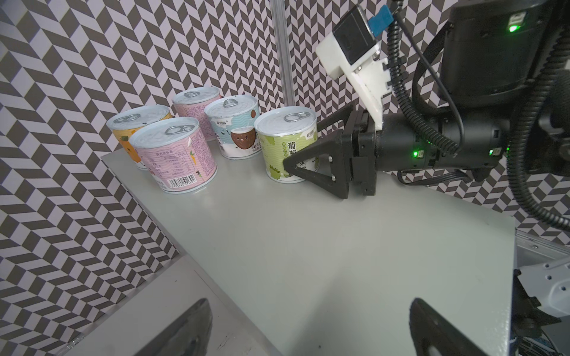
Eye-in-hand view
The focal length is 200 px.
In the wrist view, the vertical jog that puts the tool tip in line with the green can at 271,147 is 3.0 centimeters up.
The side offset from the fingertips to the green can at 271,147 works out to 3.7 centimeters to the left.
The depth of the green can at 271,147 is 22.8 centimeters.
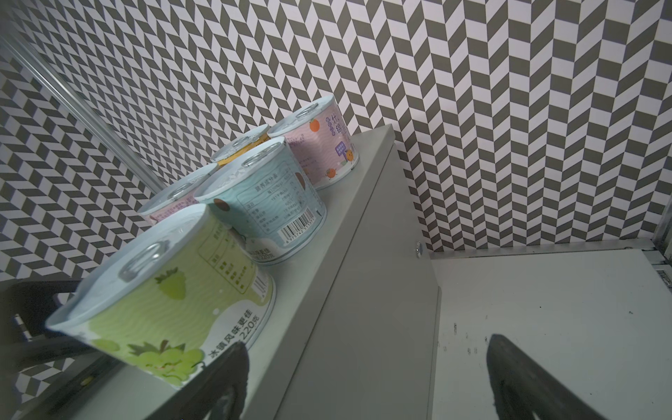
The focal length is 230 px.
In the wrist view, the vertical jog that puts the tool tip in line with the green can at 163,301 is 1.5 centimeters up.
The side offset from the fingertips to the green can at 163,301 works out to 7.7 centimeters to the left.
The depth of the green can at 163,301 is 9.6 centimeters.
